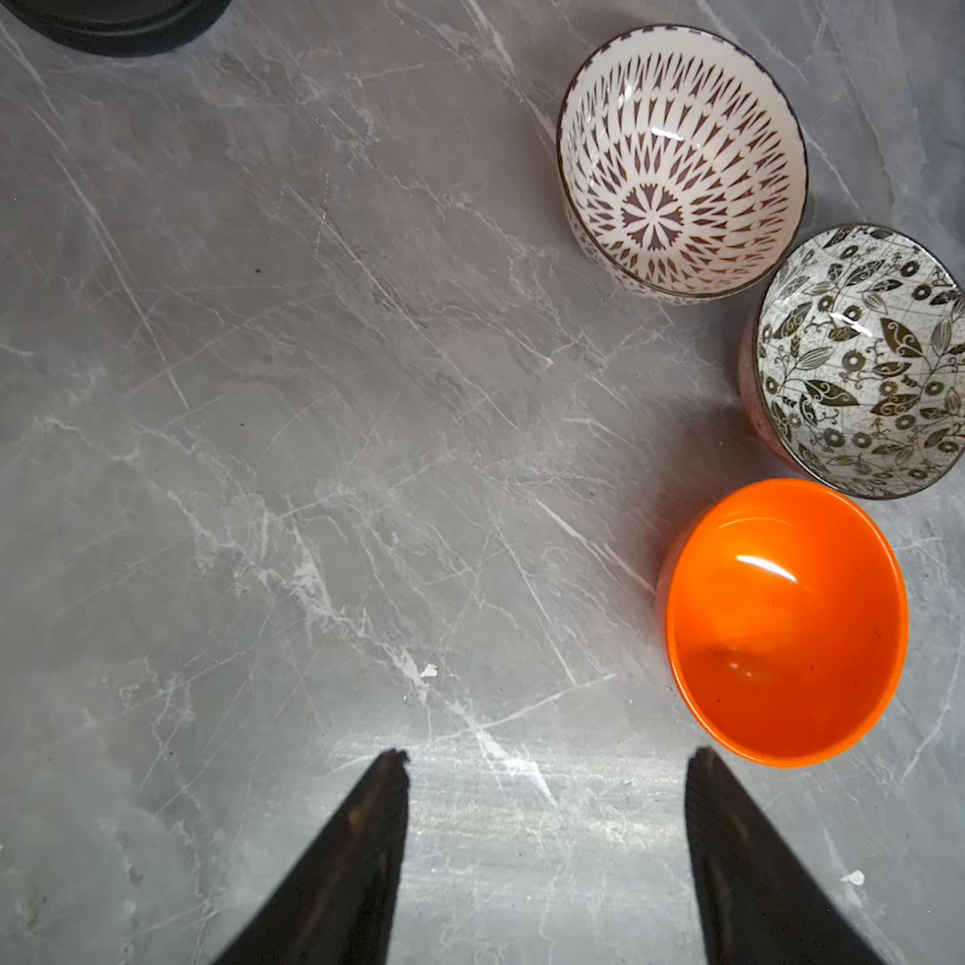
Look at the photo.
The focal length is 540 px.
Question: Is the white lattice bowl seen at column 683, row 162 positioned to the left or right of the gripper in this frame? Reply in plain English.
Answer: Measured against the claw, the white lattice bowl seen at column 683, row 162 lies right.

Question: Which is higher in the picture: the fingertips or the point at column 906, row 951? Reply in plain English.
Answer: The fingertips are higher in the picture.

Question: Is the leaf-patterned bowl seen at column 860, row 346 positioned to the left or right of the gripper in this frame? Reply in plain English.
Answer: Measured against the claw, the leaf-patterned bowl seen at column 860, row 346 lies right.

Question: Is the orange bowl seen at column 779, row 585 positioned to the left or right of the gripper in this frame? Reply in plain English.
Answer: Measured against the claw, the orange bowl seen at column 779, row 585 lies right.

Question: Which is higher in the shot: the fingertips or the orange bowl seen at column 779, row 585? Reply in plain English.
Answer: In the shot, the orange bowl seen at column 779, row 585 appears higher than the fingertips.

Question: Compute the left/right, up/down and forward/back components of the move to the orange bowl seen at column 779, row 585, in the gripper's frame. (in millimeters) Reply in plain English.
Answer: The hand-frame displacement from the fingertips to the orange bowl seen at column 779, row 585 is 111 millimeters right, 75 millimeters down and 149 millimeters forward.

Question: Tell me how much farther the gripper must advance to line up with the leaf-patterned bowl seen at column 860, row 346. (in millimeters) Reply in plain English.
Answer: Measured along the approach axis, the fingertips are short of the leaf-patterned bowl seen at column 860, row 346 by 222 millimeters.

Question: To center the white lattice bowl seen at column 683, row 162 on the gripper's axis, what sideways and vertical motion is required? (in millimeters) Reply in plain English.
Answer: In the gripper frame, pointing the fingers straight at the white lattice bowl seen at column 683, row 162 calls for a shift of 67 millimeters right and 96 millimeters up.

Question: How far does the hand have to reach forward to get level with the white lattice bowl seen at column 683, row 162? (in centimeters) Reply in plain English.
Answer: In the pointing direction, the distance still to close between the jaws and the white lattice bowl seen at column 683, row 162 is 24.8 centimeters.

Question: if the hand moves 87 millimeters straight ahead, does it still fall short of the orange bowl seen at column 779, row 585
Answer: Yes.

